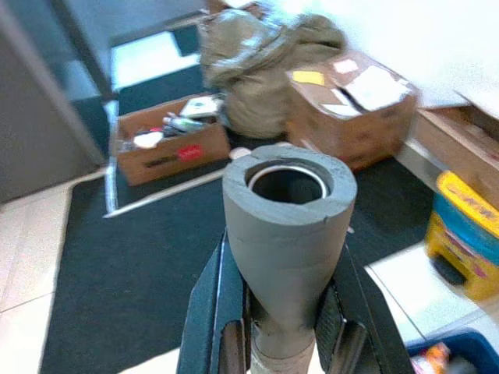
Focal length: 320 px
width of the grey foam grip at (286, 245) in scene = 1 inch
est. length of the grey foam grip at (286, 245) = 2 inches
